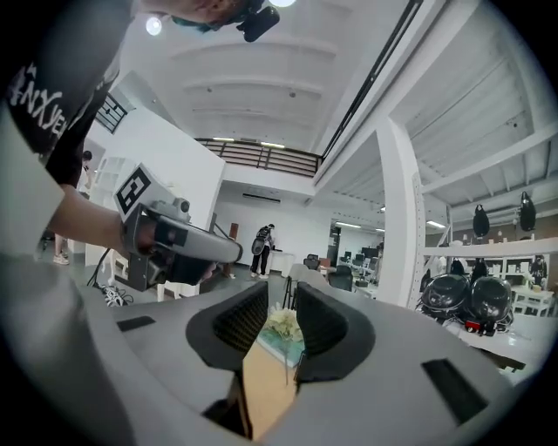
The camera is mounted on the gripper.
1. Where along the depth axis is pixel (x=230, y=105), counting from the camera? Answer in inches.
Close to 172.2 inches.
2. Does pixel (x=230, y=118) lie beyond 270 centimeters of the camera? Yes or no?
Yes
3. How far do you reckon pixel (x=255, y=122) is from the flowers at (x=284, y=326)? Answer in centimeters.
About 711.4 centimeters apart.
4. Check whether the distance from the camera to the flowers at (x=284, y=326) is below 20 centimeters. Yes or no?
No
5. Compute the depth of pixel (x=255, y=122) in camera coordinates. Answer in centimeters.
Somewhere near 526.9 centimeters.
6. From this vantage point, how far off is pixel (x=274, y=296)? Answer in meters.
Roughly 2.549 meters.
